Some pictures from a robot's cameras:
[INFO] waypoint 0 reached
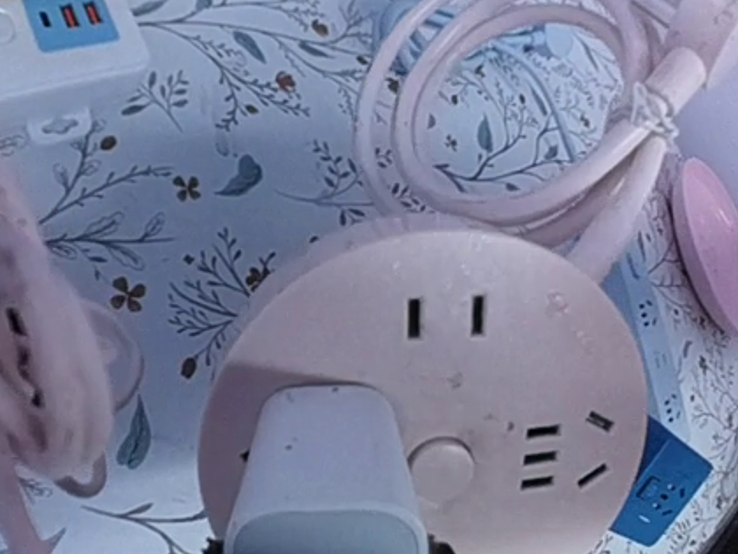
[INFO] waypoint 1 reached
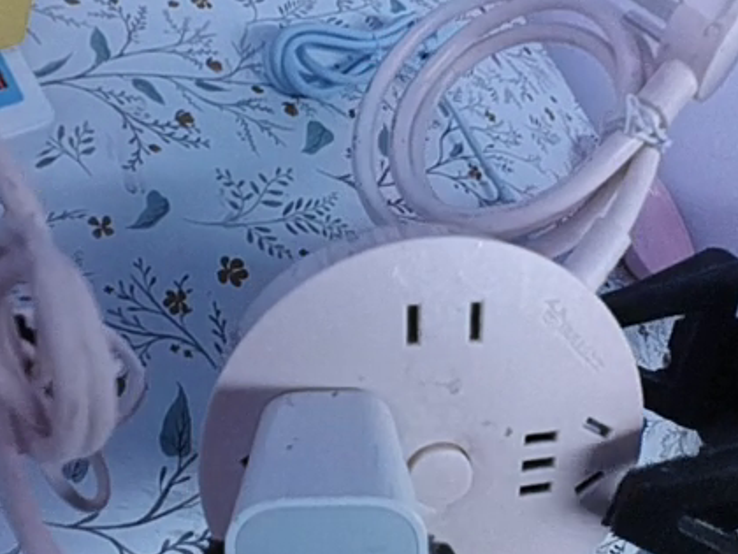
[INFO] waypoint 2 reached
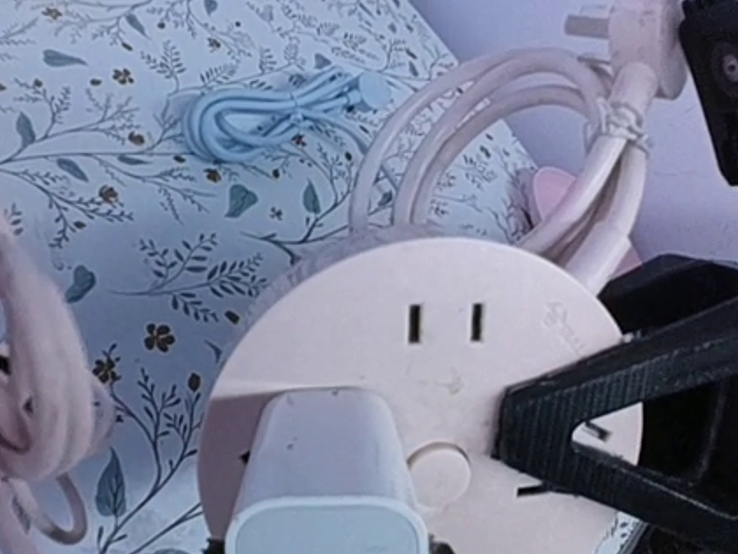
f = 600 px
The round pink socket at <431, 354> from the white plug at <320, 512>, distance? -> Around 51 millimeters.
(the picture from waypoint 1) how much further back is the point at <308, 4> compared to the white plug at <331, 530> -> Around 360 millimeters.
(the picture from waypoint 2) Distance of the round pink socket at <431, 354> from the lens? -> Around 117 millimeters.
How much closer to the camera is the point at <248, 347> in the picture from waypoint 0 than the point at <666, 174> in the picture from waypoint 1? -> 566 millimeters.
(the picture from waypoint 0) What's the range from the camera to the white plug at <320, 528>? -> Around 72 millimeters.
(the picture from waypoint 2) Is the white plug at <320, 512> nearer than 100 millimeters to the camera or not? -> Yep.
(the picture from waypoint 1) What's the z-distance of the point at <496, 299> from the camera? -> Around 116 millimeters.
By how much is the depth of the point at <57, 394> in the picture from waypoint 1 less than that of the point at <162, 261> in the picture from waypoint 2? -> 231 millimeters.
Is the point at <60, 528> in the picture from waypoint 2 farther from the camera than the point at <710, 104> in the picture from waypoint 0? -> Nope.
